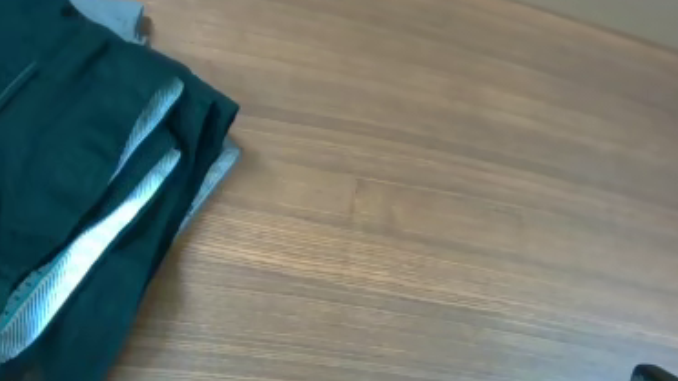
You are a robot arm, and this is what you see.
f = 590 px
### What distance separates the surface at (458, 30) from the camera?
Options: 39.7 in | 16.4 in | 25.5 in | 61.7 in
25.5 in

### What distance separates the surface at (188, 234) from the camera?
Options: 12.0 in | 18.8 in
18.8 in

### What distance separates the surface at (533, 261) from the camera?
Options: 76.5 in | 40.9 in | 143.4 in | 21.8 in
21.8 in

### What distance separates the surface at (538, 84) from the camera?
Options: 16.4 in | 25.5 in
25.5 in

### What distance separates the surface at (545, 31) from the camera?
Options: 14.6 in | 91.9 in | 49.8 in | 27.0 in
27.0 in

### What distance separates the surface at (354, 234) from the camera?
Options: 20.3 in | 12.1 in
20.3 in

